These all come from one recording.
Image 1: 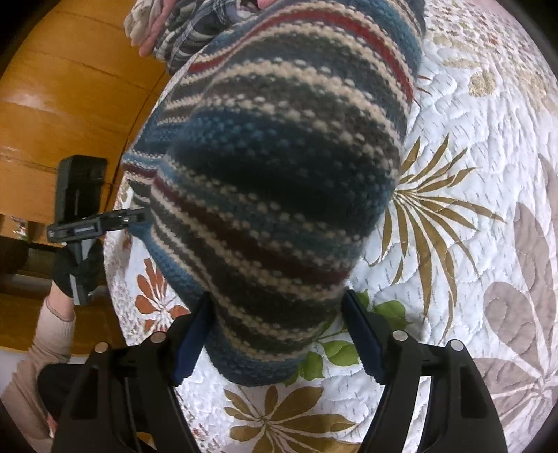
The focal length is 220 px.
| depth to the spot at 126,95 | 999 millimeters. |
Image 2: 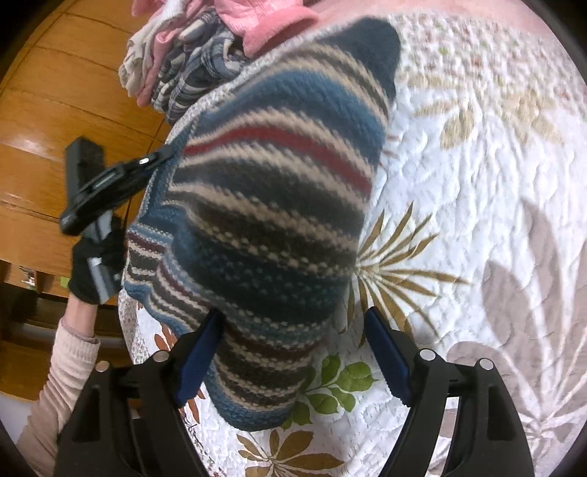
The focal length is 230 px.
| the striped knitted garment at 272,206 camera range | 89 millimeters. |
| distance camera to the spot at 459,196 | 101 millimeters. |
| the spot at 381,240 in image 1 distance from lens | 106 millimeters. |
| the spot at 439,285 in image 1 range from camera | 84 millimeters. |
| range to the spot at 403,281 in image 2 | 117 millimeters. |
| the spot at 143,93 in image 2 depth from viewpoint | 462 millimeters. |
